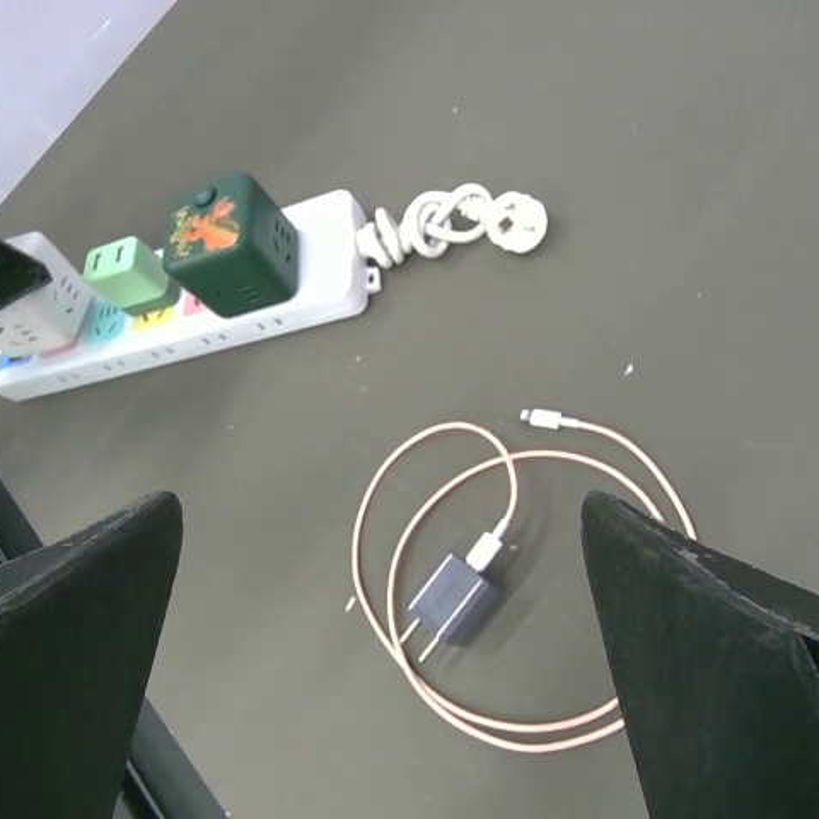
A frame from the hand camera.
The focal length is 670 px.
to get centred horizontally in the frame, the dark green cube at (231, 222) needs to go right.
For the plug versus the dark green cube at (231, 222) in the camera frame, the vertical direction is down.
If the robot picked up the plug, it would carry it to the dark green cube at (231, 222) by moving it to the left in the frame.
